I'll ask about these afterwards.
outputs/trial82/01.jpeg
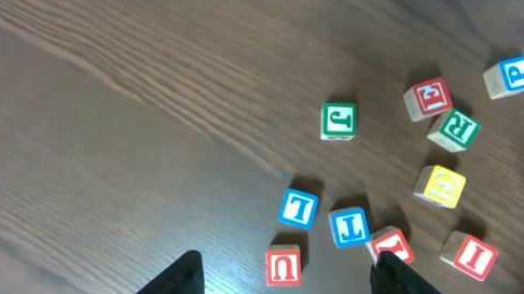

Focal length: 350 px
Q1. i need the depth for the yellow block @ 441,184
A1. 30.1 centimetres

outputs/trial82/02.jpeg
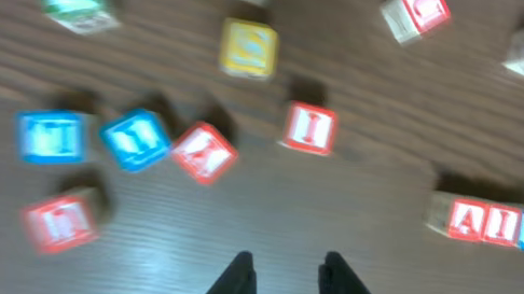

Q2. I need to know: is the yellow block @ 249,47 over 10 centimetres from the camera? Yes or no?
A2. yes

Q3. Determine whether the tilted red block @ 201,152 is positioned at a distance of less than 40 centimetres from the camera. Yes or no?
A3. yes

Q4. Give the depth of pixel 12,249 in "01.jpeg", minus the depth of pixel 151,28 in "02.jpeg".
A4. 11.4 centimetres

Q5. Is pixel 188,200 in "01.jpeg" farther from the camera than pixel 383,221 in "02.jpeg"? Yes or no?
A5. yes

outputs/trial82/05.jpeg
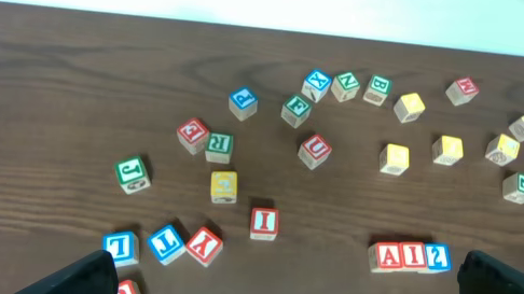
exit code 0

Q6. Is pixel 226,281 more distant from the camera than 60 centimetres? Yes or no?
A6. no

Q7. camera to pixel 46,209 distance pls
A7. 42.6 centimetres

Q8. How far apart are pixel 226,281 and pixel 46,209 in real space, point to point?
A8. 22.9 centimetres

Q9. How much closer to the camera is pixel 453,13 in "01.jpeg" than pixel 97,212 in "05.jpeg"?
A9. 8.0 centimetres

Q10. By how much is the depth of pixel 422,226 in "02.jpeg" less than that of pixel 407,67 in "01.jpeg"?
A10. 6.5 centimetres

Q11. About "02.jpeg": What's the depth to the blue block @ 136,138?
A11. 22.4 centimetres

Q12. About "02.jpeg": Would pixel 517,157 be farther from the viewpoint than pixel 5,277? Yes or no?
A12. yes

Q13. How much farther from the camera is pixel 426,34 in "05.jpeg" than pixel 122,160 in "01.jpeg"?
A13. 21.6 centimetres

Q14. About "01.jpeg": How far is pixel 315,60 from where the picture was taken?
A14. 35.7 centimetres

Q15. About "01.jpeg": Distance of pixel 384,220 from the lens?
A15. 33.2 centimetres

